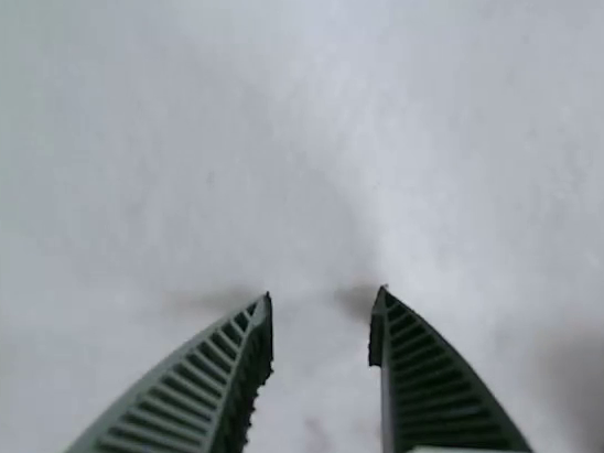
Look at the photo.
> depth of the spot at (488, 289)
(in centimeters) Leave out the unit.
13.0
> depth of the spot at (229, 15)
(in centimeters) Leave out the unit.
11.7
> depth of the spot at (323, 63)
(in centimeters) Leave out the unit.
11.9
> depth of the spot at (125, 34)
(in centimeters) Leave out the unit.
11.8
> depth of the spot at (508, 31)
(in centimeters) Leave out the unit.
11.9
